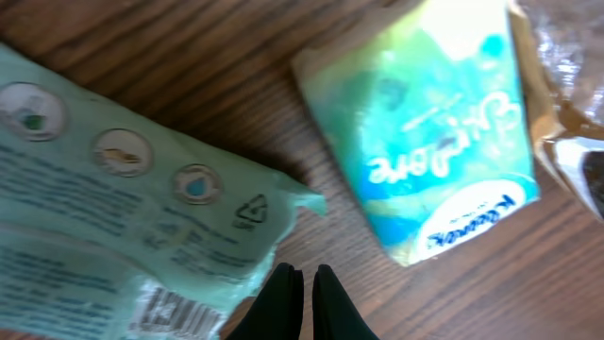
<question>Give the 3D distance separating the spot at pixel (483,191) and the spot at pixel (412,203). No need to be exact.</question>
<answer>2 cm or so.</answer>
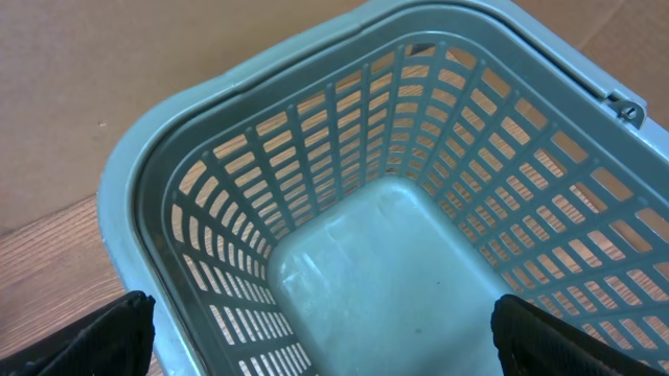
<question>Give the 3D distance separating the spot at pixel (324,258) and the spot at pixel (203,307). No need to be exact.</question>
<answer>24 cm or so.</answer>
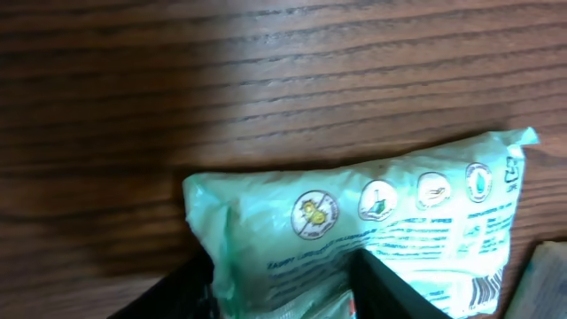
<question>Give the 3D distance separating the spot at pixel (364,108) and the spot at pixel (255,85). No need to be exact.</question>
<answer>4 cm or so.</answer>
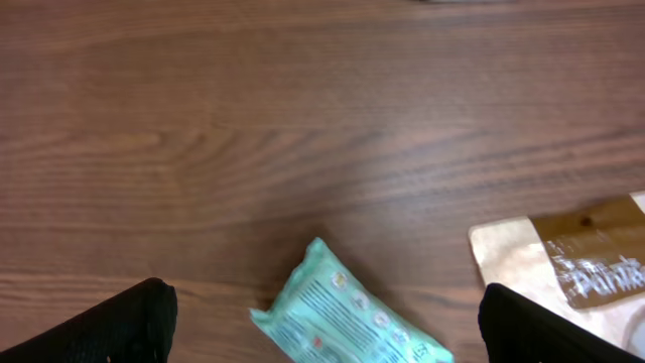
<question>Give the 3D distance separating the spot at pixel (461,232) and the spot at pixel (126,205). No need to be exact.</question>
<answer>27 cm or so.</answer>
